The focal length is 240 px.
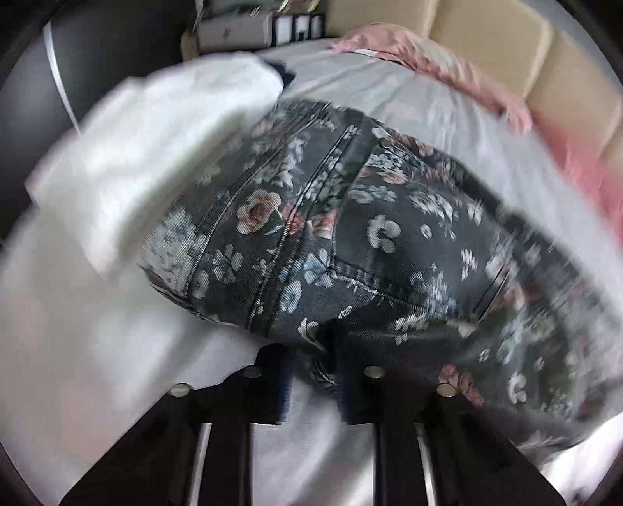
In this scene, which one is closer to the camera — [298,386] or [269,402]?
[269,402]

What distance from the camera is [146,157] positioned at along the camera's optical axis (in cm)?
14.9

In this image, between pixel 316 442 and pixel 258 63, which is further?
pixel 258 63

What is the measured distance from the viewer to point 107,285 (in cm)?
13.2

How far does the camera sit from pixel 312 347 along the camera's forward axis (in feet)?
0.330

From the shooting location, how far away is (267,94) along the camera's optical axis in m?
0.253

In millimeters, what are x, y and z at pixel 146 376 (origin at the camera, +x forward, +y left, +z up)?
(108, 98, -67)

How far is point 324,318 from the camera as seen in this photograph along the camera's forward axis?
0.098 metres

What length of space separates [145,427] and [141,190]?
17.0cm

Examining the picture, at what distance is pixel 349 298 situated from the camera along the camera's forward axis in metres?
0.098

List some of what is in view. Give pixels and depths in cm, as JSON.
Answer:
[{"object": "folded white garment", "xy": [148, 155], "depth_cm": 15.0}]

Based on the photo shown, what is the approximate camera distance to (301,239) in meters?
0.096

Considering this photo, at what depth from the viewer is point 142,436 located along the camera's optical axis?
38mm

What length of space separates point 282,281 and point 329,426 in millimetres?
83

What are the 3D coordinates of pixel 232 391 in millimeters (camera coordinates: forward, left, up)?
(63, 24, -39)

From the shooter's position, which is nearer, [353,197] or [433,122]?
[353,197]

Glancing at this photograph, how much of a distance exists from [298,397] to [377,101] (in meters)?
0.377

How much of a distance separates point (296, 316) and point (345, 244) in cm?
3.6
